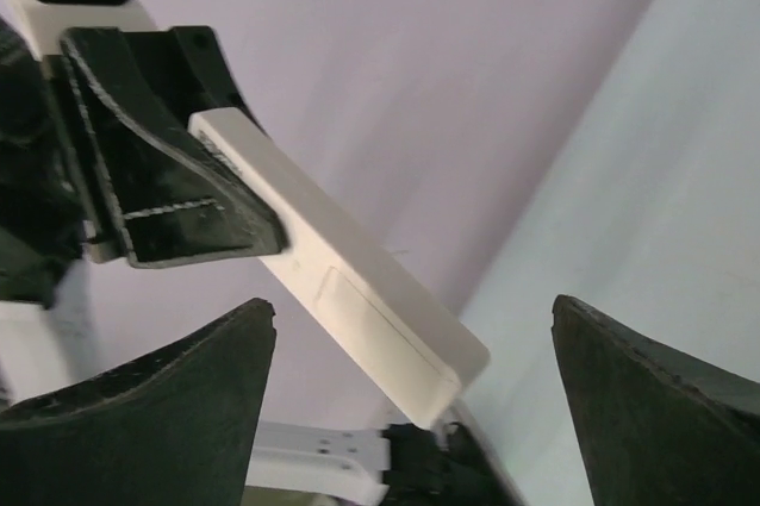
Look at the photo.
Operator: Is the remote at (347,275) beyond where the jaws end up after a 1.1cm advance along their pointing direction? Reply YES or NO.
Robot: YES.
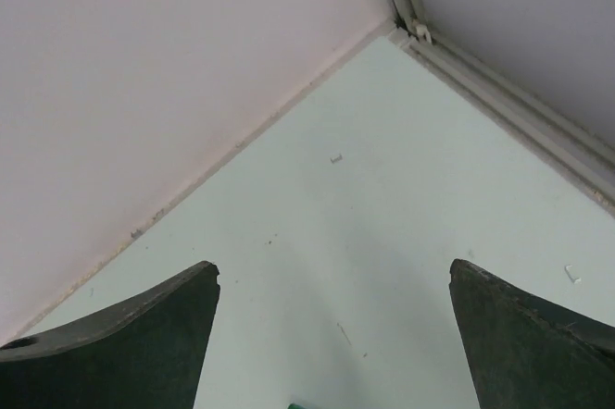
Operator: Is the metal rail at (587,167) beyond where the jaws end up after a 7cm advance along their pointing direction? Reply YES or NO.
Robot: YES.
